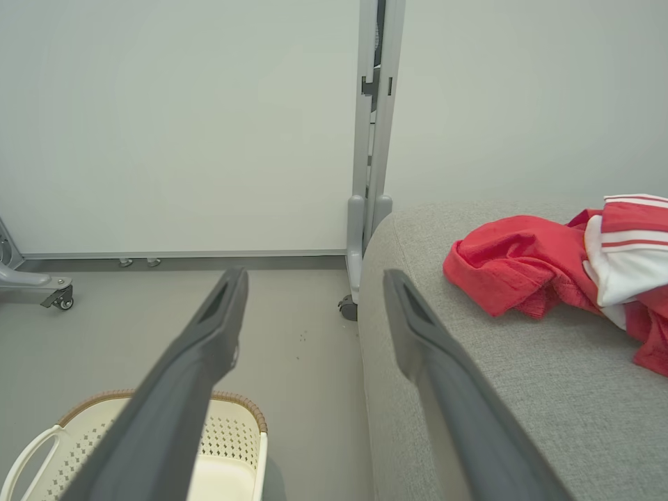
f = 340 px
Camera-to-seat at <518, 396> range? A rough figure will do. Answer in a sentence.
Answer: The camera is separated from the seat at <518, 396> by 273 mm.
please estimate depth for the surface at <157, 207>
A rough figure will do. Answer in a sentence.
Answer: The camera's distance to the surface at <157, 207> comes out to 831 mm.
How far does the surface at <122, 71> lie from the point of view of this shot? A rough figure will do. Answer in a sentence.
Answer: Looking through the camera, the surface at <122, 71> is about 661 mm away.
